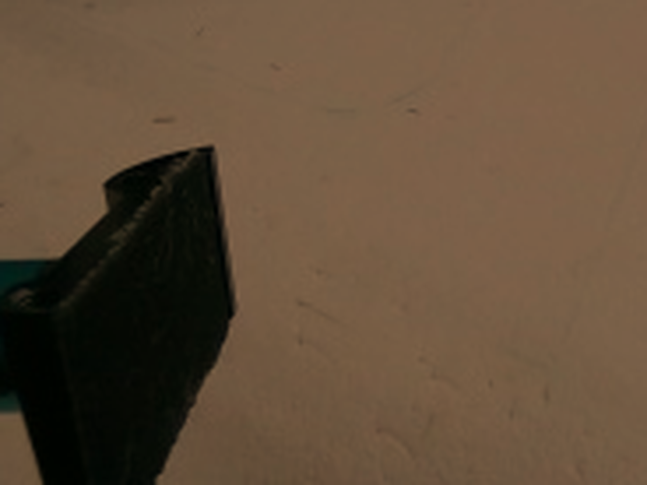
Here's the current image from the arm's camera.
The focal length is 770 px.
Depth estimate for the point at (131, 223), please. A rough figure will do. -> In this image, the depth of the point at (131, 223) is roughly 86 millimetres.
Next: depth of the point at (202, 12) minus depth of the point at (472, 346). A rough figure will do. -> From the camera, the point at (202, 12) is more distant than the point at (472, 346) by 81 millimetres.
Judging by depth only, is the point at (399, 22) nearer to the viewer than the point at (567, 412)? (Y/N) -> N
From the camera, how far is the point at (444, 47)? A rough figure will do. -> The depth at the point at (444, 47) is 263 millimetres.
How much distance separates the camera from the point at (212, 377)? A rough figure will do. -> The camera is separated from the point at (212, 377) by 186 millimetres.
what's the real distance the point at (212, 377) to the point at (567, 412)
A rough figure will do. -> Between the point at (212, 377) and the point at (567, 412), the distance is 85 millimetres.
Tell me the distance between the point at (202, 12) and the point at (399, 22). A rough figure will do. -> distance from the point at (202, 12) to the point at (399, 22) is roughly 68 millimetres
